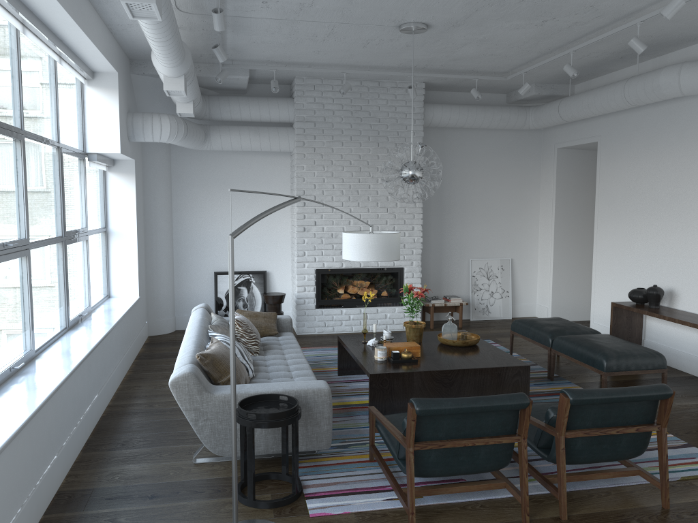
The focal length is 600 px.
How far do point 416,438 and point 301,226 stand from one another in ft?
15.6

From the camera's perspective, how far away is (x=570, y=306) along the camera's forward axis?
8.64 m

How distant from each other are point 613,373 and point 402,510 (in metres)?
2.49

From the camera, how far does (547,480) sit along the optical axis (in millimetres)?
3405

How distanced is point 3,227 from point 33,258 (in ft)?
5.32

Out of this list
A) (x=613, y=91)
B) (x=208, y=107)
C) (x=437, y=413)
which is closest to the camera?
(x=437, y=413)

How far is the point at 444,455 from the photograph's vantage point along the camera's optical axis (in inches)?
125

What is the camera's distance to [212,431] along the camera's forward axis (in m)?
3.64

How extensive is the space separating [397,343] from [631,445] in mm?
2108

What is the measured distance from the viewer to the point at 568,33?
5.51m

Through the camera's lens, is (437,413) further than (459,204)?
No

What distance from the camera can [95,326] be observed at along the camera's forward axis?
531 centimetres

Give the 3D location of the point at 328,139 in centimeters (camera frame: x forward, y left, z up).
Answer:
(755, 25, 152)

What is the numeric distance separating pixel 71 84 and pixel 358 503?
25598 millimetres

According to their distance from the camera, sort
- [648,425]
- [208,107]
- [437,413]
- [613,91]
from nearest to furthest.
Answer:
1. [437,413]
2. [648,425]
3. [613,91]
4. [208,107]

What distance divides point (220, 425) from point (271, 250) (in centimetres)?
464

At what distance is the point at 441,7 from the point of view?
15.7 ft

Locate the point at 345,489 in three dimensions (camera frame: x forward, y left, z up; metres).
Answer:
(3.54, 0.02, -1.33)

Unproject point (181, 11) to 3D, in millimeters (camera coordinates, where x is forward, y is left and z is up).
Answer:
(4893, 1355, 2022)

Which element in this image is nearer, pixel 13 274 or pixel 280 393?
pixel 280 393

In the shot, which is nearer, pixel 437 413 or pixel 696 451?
pixel 437 413

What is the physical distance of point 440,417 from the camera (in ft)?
10.2

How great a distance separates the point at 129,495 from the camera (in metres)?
3.48
